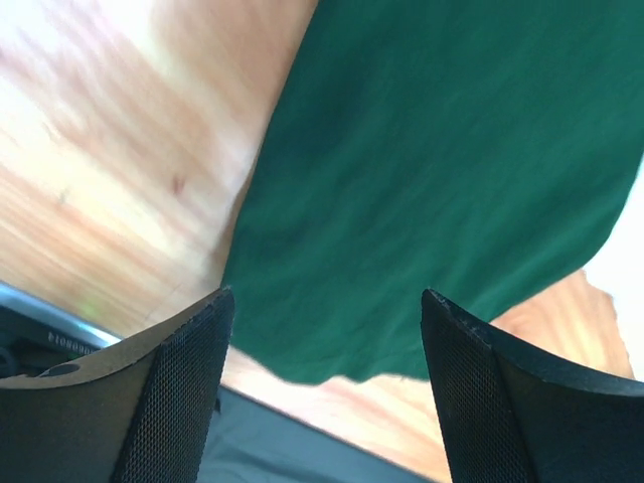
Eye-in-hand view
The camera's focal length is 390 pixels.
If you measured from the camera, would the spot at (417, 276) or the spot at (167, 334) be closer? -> the spot at (167, 334)
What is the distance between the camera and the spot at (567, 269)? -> 240 mm or so.
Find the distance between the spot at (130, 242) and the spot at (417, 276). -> Estimated: 148 mm.
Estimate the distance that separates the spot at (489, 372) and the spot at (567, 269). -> roughly 191 mm
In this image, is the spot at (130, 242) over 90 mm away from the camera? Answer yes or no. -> yes
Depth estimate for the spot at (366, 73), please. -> About 146 mm from the camera.
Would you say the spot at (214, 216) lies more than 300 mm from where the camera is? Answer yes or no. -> no
